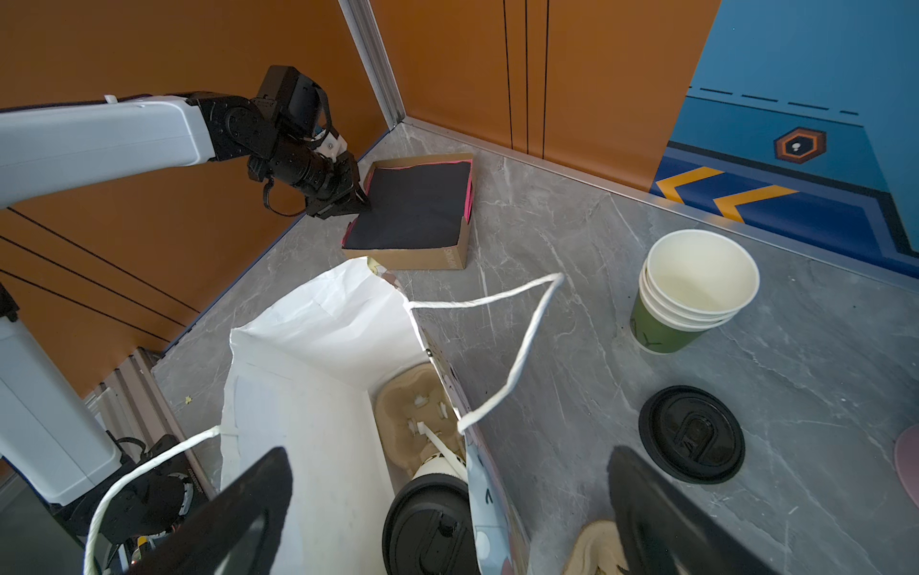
Fingertips: closer than 600 mm to the loose black lid at pixel (692, 433)? Reply YES or NO. Answer: YES.
How much reach is still needed along the approach axis to get level with the cup carrier at pixel (408, 408)? Answer: 245 mm.
Horizontal alignment with the cup carrier at pixel (408, 408) requires moving which way, left or right? Answer: Left.
